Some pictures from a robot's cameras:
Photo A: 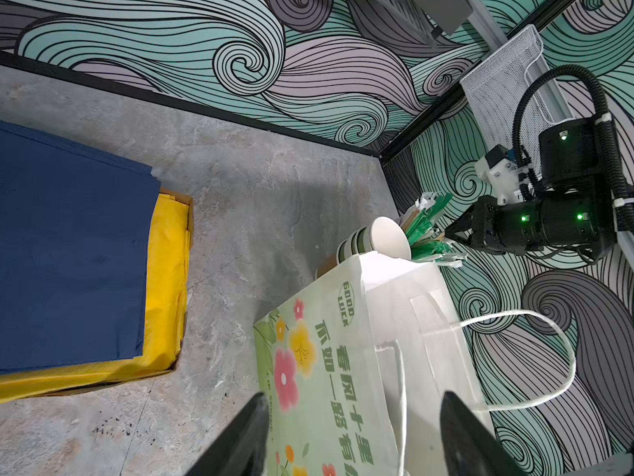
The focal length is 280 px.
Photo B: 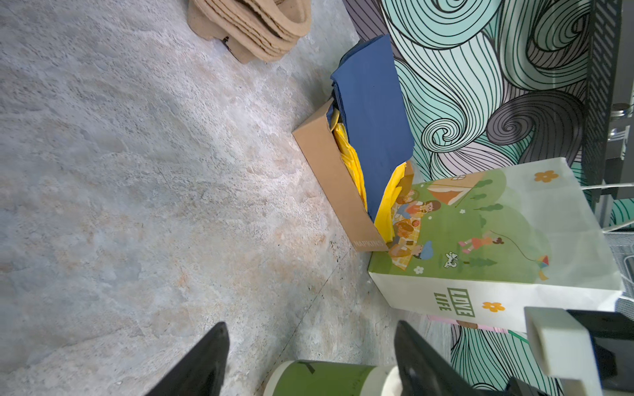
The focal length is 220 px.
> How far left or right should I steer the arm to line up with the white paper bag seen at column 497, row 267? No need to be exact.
24 cm right
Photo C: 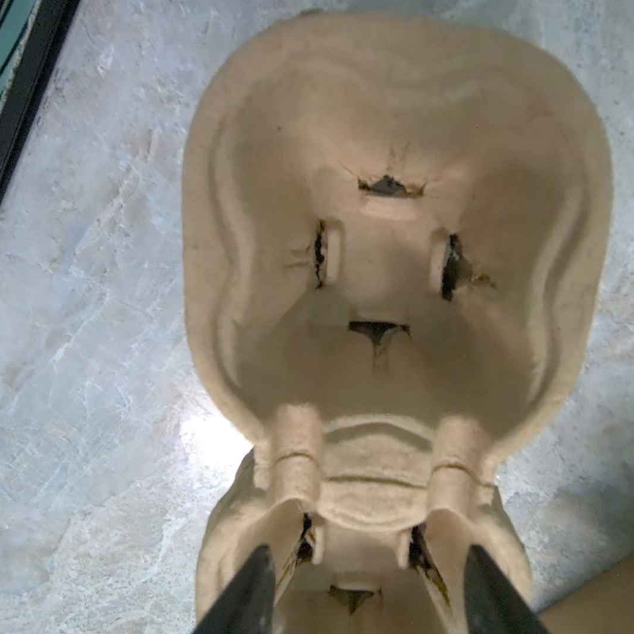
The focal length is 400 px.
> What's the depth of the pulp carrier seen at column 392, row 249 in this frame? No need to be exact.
14 cm
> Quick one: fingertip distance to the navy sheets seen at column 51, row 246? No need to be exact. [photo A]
36 cm
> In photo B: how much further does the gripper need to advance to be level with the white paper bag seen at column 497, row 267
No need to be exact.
15 cm
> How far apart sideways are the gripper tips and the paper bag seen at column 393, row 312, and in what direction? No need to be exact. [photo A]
5 cm right
